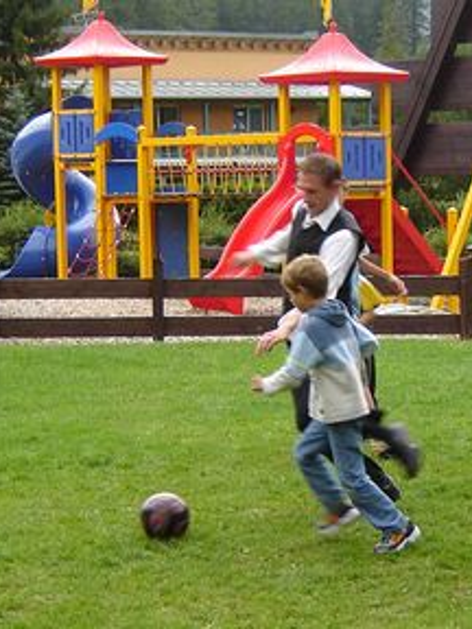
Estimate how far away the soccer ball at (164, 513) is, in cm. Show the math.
Edges: (139, 516), (190, 516)
True size: about 25.1 cm
Size in pixels = 190 - 139 = 51 px
Focal length: about 1630 px
Distance from the camera = focal length * true size / size in pixels = 1630 * 25.1 / 51 = 802.2 cm
